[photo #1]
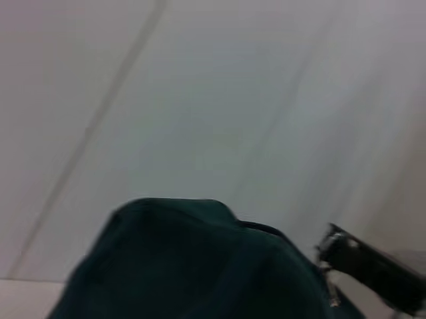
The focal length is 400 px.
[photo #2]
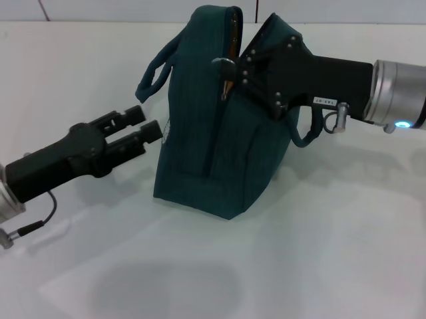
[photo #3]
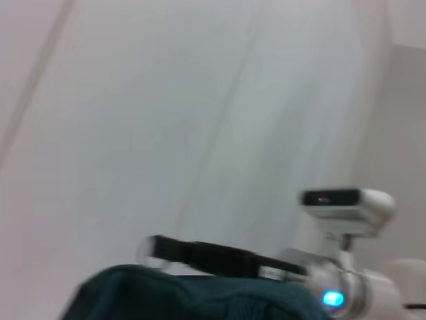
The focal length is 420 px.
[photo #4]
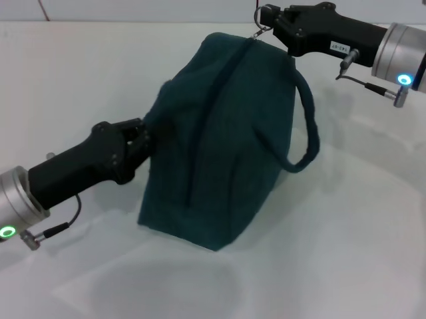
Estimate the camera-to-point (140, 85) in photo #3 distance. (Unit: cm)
Estimated at 58.5 centimeters.

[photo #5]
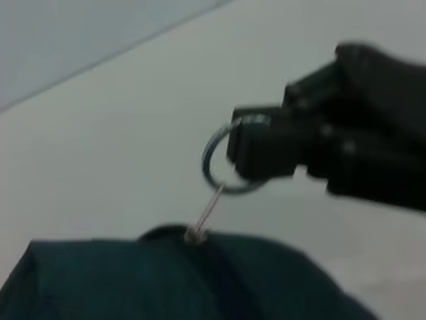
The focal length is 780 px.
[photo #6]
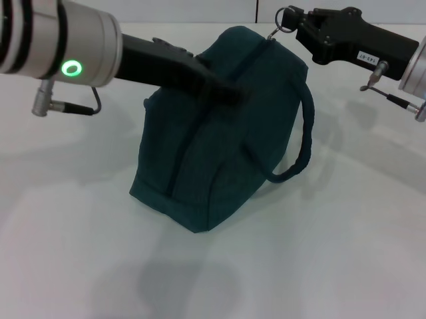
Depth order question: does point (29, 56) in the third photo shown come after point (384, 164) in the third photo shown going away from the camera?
No.

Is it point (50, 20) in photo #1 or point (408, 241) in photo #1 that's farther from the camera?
Probably point (408, 241) in photo #1.

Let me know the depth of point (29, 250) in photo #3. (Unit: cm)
Maybe 50.5 centimeters.

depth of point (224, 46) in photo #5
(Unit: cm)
67.3 centimeters.

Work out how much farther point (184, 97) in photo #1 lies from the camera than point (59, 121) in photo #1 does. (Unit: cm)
12.9 centimeters more distance.

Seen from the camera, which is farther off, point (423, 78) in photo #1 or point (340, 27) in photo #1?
Farther: point (423, 78) in photo #1

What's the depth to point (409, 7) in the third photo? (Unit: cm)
Close to 157.3 centimeters.

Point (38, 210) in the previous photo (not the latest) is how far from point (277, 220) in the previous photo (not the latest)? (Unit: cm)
Best guess: 15.8 centimeters.

